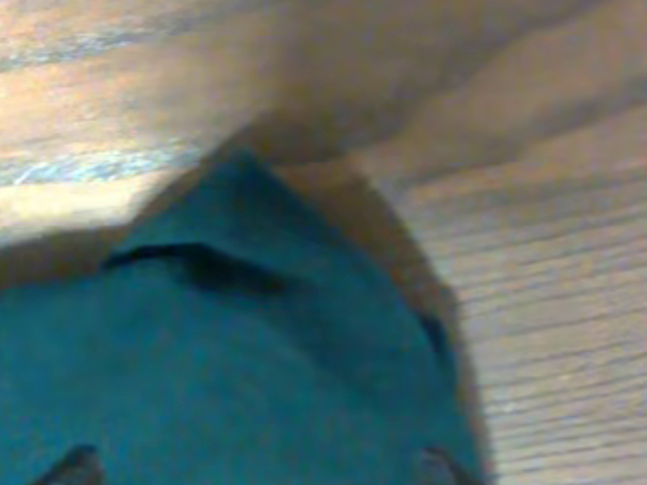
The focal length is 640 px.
What's the depth of the point at (525,145) in this frame (cm)? A rough figure will do. Digits only.
=> 16
Looking at this photo, what's the depth of the point at (511,86) (cm)? A rough figure will do. Digits only.
=> 15
What's the distance to the point at (612,113) from the camera position (cm)? A rough figure will do. Digits only.
=> 16
What's the z-distance of the point at (404,155) from the camera (cm)? A rough figure will do. Digits only.
=> 16
depth from camera for the point at (426,381)
I need it in cm. A rough figure will do. Digits only.
=> 16
